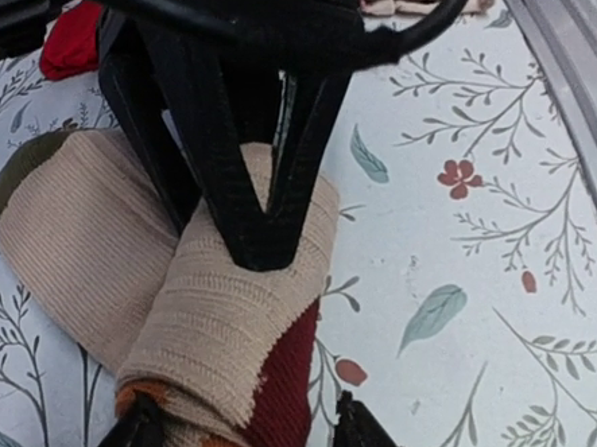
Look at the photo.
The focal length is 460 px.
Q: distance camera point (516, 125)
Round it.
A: 19 cm
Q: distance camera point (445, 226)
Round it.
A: 16 cm
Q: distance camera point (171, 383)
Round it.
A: 9 cm
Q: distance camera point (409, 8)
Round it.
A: 23 cm
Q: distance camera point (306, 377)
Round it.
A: 12 cm
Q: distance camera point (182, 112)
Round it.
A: 11 cm
